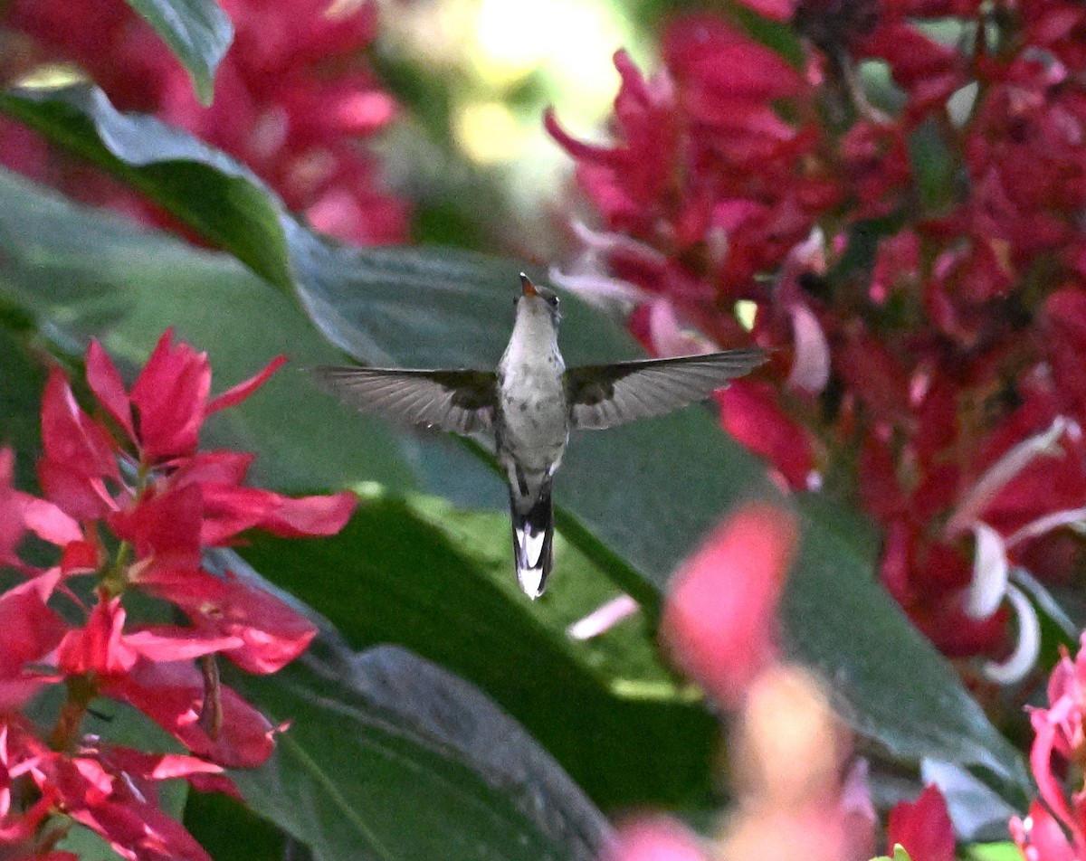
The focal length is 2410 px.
Input: teleop here, will the pink flower near (x=729, y=601) fit between the pads at 2.4 in open?
Output: Yep.
Input: Is the pink flower near (x=729, y=601) or the hummingbird near (x=537, y=410) the larger object?
Output: The hummingbird.
Input: Give me the depth of the green leaf near (x=504, y=643). Answer in inches. A rough figure will do.
Output: 28 in.
